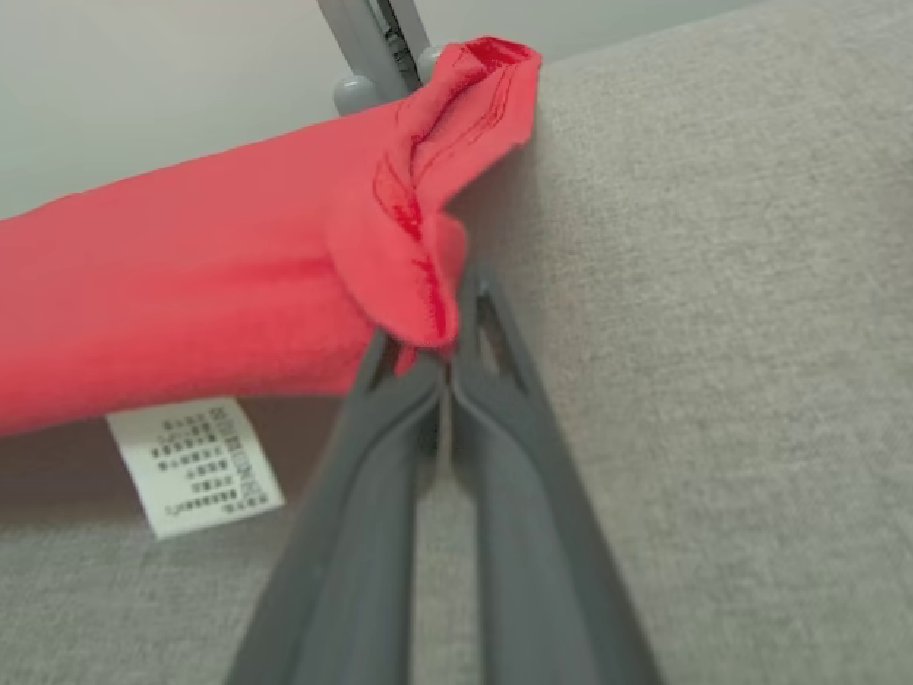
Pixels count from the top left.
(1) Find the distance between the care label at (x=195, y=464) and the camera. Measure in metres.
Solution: 0.13
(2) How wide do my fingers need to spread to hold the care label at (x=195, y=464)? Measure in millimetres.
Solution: 25
